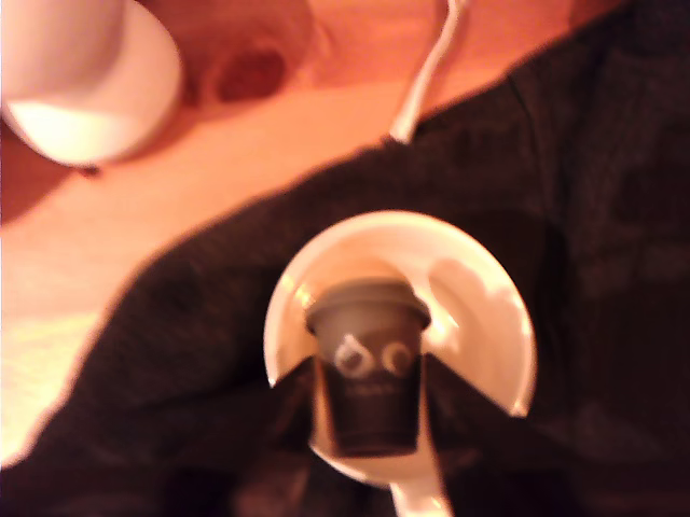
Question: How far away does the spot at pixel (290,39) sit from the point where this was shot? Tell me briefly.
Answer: I'd say 26.2 cm.

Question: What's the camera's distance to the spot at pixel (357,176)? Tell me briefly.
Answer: Maybe 23.3 cm.

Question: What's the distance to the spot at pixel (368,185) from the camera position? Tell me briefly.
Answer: Somewhere near 23.2 cm.

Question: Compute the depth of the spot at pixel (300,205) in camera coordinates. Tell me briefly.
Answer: 22.5 cm from the camera.

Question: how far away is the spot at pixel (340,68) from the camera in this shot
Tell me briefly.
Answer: Approximately 25.8 cm.

